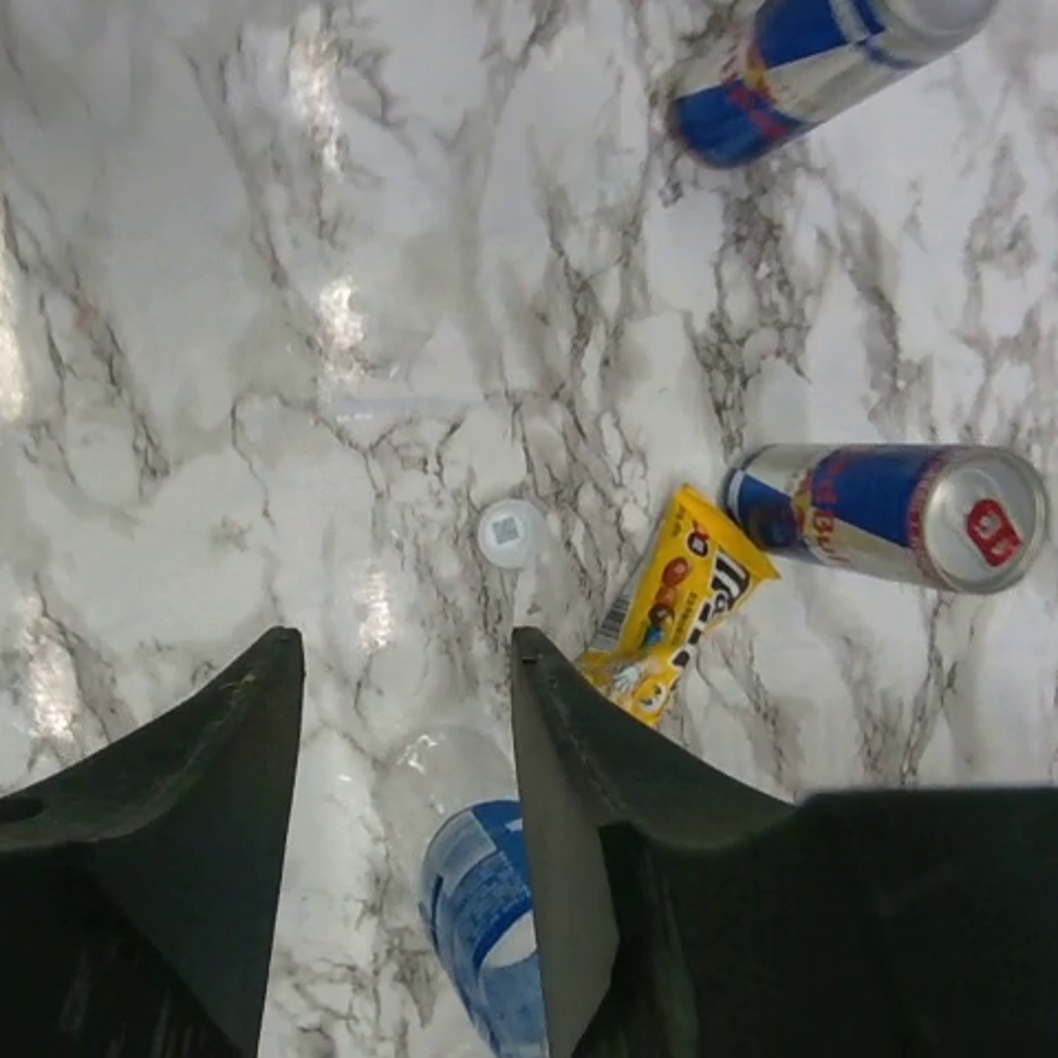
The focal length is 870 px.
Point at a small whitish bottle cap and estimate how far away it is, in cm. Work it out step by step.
Location: (510, 527)
Endpoints: (499, 564), (518, 499)
Apparent span = √((518 − 499)² + (564 − 499)²) = 68 px
Actual span ≈ 3.1 cm
Distance from the camera = focal length × actual span / apparent span = 870 × 3.1 / 68 = 39.7 cm
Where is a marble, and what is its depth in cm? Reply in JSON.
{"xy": [225, 292], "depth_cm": 36.1}
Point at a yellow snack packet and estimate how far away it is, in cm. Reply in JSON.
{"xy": [702, 567], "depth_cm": 38.8}
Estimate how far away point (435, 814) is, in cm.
40.3
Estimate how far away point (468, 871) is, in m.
0.268
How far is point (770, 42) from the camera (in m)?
0.316
